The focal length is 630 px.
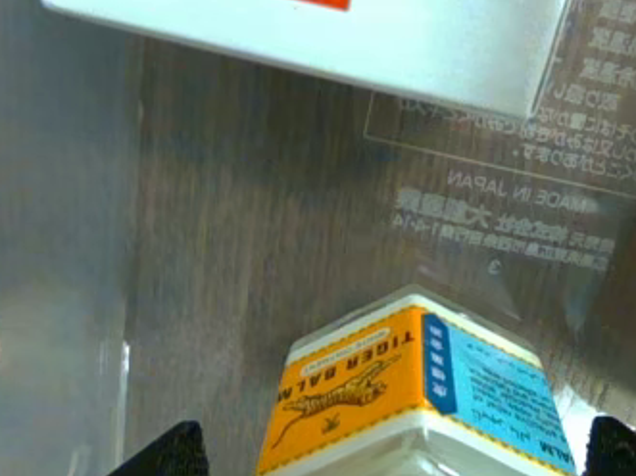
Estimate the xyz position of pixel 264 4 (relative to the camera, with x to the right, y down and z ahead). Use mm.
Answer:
(-5, -23, 62)

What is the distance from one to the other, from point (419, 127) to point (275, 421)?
4.7 cm

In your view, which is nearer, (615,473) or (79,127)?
(615,473)

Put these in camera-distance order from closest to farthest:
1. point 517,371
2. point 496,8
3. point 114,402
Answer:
point 496,8, point 517,371, point 114,402

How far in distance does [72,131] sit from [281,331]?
4.5cm

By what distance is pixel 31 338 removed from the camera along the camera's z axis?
0.379ft

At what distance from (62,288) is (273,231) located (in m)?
0.04

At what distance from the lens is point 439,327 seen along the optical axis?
0.09 metres

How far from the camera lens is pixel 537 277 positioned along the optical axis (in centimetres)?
9.8

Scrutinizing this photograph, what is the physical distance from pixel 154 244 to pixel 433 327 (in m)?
0.05

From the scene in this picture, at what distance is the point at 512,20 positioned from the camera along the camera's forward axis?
5.9 cm

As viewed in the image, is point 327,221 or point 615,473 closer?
point 615,473

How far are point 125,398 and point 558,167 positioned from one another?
0.281 ft

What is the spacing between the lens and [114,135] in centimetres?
9.9

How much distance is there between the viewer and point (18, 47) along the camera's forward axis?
95mm

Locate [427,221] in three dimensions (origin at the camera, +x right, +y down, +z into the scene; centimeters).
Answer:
(1.7, -0.3, 9.7)

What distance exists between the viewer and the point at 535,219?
0.309ft

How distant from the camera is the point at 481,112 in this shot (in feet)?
0.21

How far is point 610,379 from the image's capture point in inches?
4.08

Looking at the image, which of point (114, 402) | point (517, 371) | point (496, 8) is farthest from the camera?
point (114, 402)

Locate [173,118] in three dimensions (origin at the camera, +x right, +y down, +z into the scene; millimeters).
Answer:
(-21, -18, 96)

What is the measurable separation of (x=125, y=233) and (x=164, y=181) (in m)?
0.01
